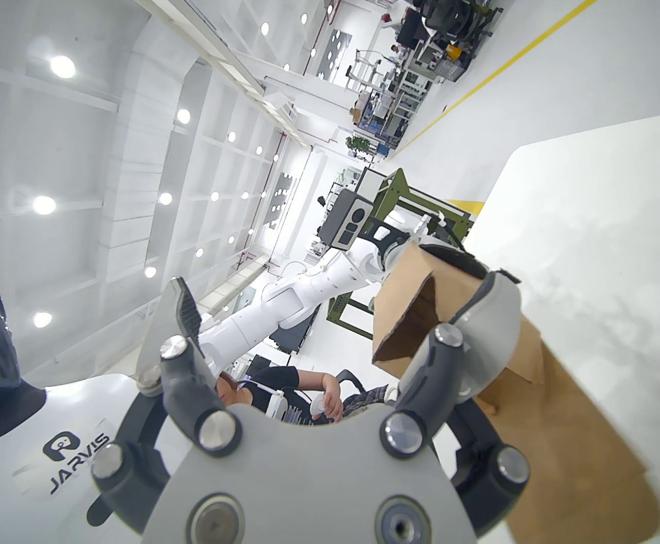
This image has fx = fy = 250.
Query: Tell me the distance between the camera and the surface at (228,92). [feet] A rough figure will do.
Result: 15
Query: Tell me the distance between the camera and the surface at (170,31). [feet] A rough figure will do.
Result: 10
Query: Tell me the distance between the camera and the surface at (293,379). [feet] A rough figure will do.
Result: 3
